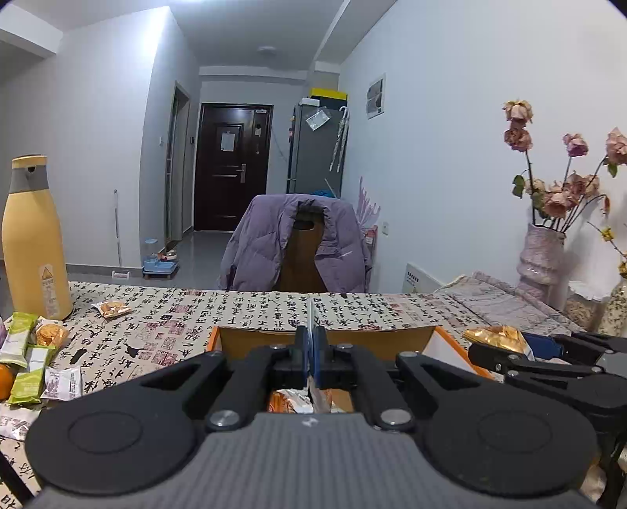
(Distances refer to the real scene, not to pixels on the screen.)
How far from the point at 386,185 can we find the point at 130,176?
2.175 metres

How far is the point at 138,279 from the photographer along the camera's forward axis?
239.3 centimetres

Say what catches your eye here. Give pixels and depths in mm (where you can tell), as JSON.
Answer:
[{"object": "flat white snack packet", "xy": [310, 313]}, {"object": "purple jacket", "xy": [264, 238], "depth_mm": 1160}, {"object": "box", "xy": [392, 339], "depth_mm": 406}, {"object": "chip bag", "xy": [496, 338], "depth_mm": 189}, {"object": "tall yellow bottle", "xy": [33, 239]}]

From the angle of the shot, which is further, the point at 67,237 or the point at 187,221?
the point at 187,221

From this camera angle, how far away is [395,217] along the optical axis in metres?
1.815

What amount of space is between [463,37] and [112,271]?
323.7 cm

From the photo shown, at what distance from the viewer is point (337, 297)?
0.669m

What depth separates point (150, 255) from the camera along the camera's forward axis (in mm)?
2656

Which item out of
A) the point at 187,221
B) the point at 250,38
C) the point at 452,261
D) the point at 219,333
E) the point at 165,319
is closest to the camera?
the point at 219,333

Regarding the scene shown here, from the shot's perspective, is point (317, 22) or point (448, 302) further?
point (317, 22)

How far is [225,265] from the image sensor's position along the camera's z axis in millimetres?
1214

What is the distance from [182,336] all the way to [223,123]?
4522 millimetres

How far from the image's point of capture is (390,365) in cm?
9.3

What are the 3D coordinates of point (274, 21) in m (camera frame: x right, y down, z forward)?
(-0.394, -2.566, 2.337)

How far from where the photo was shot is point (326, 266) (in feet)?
3.949

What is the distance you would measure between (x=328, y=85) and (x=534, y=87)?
314.0cm

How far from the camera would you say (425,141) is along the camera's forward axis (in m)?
1.442

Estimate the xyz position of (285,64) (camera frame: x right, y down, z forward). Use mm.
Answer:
(-378, -2875, 3586)
